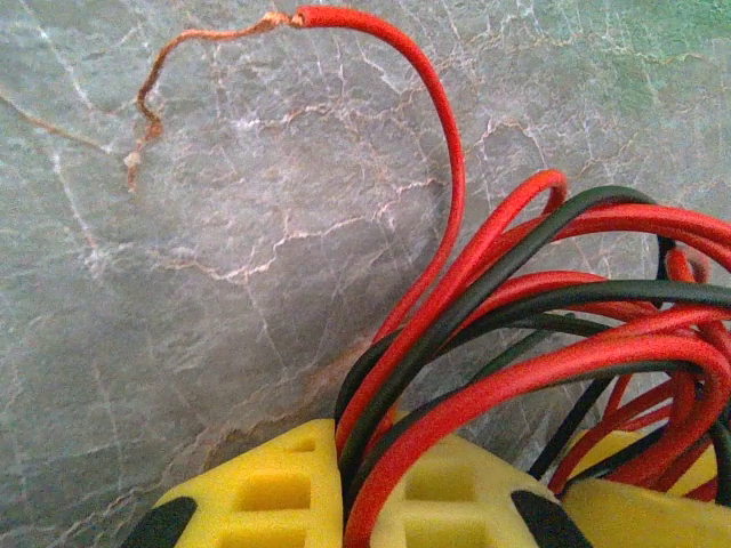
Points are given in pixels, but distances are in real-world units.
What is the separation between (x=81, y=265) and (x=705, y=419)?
0.386ft

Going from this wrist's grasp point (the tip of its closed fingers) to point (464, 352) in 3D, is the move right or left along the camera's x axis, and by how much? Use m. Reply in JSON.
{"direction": "right", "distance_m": 0.027}

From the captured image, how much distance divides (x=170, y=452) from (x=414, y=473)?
0.048 m

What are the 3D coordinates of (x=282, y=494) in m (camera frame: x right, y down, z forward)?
(-0.012, 0.035, 0.072)

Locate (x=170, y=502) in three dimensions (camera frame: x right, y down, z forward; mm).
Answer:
(-26, 31, 61)

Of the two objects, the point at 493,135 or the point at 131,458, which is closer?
the point at 131,458

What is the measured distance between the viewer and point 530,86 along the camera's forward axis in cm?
13.5

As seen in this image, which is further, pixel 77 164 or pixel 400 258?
pixel 400 258

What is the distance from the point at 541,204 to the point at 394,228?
0.054 metres

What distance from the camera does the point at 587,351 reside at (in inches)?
2.36

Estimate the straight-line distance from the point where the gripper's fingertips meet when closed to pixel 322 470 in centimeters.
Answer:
2.5

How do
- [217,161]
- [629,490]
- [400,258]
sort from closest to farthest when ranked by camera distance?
[629,490] < [217,161] < [400,258]

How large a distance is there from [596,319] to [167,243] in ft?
0.431

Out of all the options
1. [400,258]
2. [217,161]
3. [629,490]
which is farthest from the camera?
[400,258]

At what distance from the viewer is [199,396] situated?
0.293ft

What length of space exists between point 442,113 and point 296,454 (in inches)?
3.45

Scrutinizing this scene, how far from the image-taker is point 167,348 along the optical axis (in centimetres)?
8.7

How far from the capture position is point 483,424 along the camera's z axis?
123 mm

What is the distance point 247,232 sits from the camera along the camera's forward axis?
0.094 m

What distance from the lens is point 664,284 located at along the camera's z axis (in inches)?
2.75

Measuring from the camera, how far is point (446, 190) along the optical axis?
0.390 feet

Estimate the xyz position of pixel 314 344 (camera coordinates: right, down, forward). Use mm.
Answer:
(-10, 15, 101)

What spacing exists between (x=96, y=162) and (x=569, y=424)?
12.8 cm

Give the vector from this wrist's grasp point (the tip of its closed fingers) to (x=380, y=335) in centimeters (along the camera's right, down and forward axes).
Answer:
(0.4, -2.1, 1.2)

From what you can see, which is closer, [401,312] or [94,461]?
[94,461]

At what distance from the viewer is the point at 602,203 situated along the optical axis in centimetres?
8.1

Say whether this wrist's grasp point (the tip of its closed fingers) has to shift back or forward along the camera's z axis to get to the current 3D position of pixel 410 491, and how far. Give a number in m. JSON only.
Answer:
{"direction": "back", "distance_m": 0.023}
